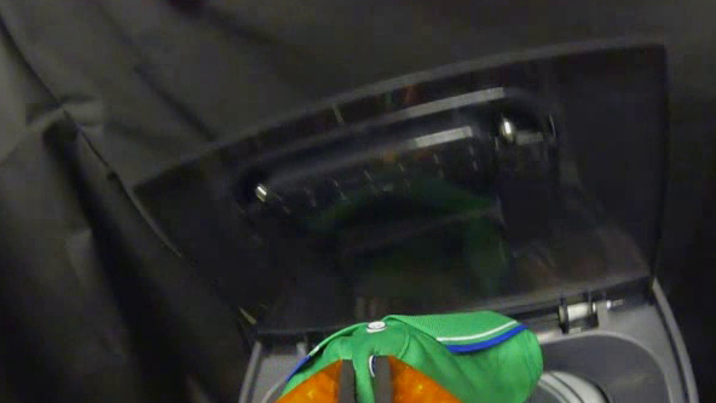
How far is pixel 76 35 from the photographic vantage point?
482 mm

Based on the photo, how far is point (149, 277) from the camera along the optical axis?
66.5 centimetres

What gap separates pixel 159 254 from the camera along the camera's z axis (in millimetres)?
677

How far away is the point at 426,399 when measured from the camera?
105 mm

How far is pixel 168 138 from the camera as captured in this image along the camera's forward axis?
2.108 ft

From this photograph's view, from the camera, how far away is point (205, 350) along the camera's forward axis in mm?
724

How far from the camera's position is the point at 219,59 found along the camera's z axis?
21.60 inches

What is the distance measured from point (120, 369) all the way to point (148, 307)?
6.28 inches

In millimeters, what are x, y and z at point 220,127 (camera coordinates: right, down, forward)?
(-241, -147, 642)

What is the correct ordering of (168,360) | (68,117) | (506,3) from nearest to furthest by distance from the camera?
(506,3)
(68,117)
(168,360)

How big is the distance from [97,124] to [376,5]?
519 mm

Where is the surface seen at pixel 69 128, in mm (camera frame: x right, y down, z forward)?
(-507, -143, 531)

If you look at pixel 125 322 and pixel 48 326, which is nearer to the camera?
pixel 48 326

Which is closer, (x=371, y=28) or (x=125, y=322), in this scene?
(x=371, y=28)

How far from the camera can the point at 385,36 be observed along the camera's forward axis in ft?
1.609

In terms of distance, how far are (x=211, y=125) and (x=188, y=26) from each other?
0.680 feet

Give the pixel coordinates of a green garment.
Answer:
(471, 352)

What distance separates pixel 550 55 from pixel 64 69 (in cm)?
72.4
